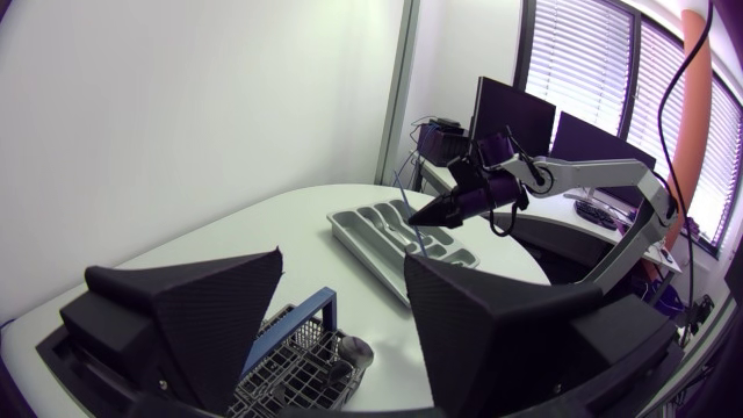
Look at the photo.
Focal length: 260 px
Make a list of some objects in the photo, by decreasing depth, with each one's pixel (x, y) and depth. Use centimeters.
- black computer monitor: [529, 119], 125.5 cm
- gray cutlery tray: [380, 235], 68.3 cm
- dishwasher cutlery basket: [291, 357], 27.8 cm

